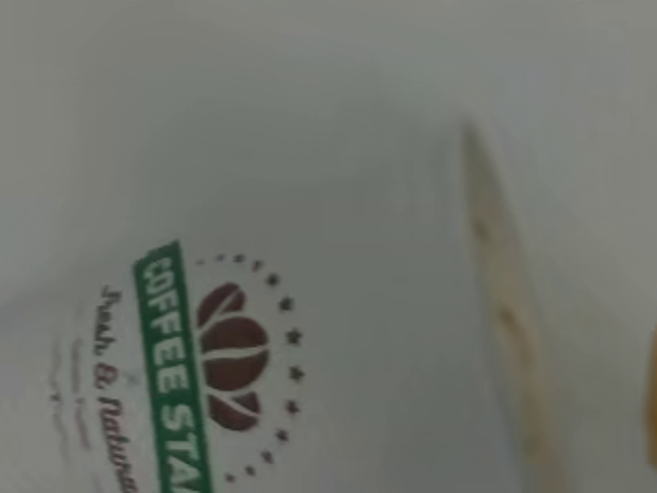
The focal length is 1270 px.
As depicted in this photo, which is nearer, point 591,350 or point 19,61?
point 591,350

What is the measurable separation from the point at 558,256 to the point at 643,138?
0.035 meters

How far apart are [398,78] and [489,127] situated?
0.087 ft

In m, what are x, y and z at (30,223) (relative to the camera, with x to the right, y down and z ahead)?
(-0.077, -0.006, 0.332)

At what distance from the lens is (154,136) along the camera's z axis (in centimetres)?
33.1

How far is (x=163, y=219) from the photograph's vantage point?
12.81 inches

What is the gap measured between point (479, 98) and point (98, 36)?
0.330 feet

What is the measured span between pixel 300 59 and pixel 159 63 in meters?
0.037

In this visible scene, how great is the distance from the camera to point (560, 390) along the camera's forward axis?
304 millimetres

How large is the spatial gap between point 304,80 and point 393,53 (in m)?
0.024

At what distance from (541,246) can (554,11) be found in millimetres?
59

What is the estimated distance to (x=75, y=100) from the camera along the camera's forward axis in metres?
0.335

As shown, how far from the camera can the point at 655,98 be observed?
1.025 feet

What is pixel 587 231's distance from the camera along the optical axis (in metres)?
0.313

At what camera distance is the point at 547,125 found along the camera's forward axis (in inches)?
12.41

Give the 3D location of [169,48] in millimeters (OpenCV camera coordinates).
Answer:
(-41, -51, 334)

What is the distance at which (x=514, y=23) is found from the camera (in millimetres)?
320

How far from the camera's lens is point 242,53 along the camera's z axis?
33.1 centimetres

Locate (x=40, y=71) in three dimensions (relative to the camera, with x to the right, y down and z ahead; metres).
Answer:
(-0.075, -0.046, 0.338)
